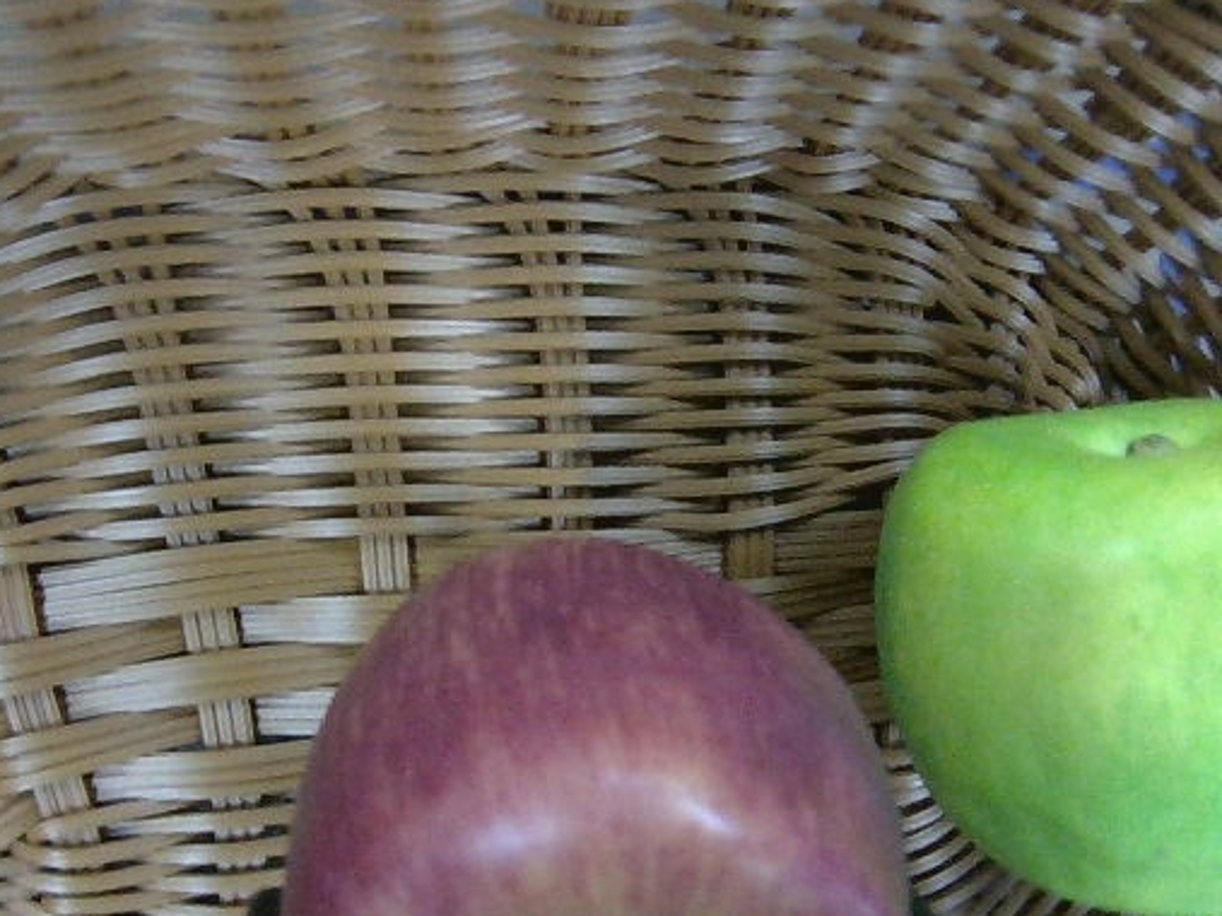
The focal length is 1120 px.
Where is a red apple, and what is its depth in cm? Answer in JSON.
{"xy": [594, 868], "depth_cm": 11.3}
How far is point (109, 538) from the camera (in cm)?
18.8
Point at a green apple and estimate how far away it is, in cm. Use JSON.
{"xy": [1071, 562], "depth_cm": 15.9}
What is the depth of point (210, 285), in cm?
18.6
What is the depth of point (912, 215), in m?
0.21
